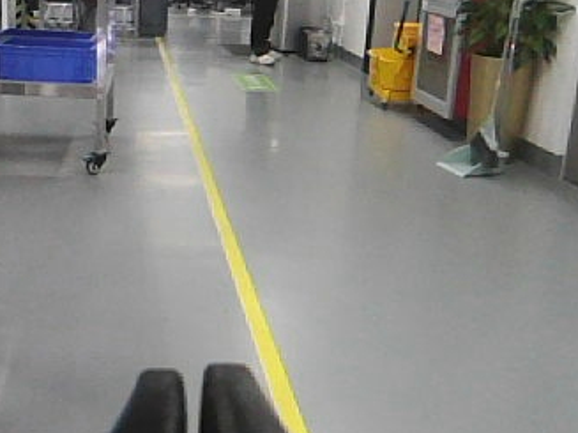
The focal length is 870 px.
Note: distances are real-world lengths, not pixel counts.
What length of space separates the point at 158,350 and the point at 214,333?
0.636 ft

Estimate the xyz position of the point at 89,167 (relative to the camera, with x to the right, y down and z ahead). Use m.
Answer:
(-0.872, -0.217, 3.763)

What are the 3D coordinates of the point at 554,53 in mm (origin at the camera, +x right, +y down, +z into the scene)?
(1250, -775, 4324)

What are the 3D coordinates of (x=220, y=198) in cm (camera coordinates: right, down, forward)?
(-27.9, -7.2, 355.1)

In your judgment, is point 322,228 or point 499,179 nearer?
point 322,228

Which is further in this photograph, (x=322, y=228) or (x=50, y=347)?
(x=322, y=228)

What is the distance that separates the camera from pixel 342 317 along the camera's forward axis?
2538mm

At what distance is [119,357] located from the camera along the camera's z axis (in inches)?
85.19

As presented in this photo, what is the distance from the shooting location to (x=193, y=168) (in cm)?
395.1

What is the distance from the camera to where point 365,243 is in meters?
3.17

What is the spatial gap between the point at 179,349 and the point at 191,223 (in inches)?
40.85

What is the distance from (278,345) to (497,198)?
6.137 feet

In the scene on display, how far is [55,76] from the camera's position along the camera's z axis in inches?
146.13

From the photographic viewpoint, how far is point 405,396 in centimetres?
212.7

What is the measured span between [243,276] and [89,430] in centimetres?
99.6

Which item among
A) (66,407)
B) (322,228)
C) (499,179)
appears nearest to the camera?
(66,407)

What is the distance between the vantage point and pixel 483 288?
9.325 feet

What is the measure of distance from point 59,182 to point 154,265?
0.98 meters

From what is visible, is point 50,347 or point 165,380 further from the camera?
point 50,347

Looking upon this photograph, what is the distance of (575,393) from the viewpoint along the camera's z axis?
2237mm

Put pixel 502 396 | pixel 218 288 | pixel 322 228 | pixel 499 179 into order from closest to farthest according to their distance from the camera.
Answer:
pixel 502 396
pixel 218 288
pixel 322 228
pixel 499 179

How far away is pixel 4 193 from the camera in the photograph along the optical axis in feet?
11.00

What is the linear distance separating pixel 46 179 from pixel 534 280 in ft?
6.39
